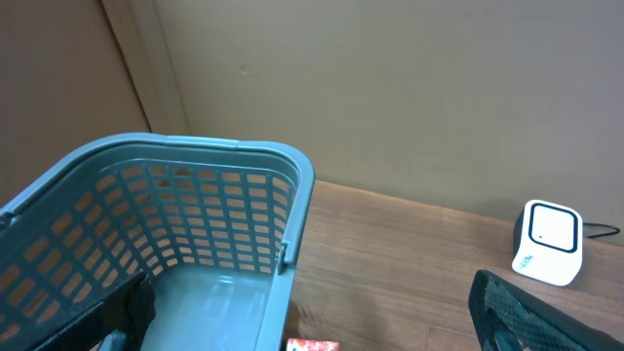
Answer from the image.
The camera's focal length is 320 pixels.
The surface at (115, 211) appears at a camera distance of 43 centimetres.
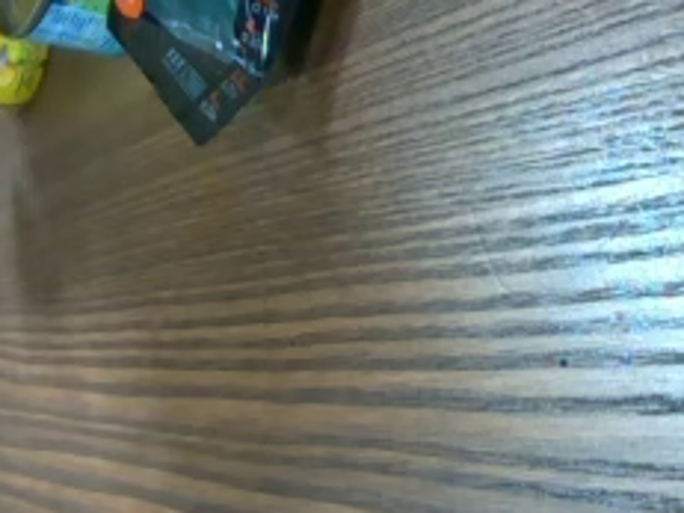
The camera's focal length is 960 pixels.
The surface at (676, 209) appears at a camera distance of 13 centimetres.
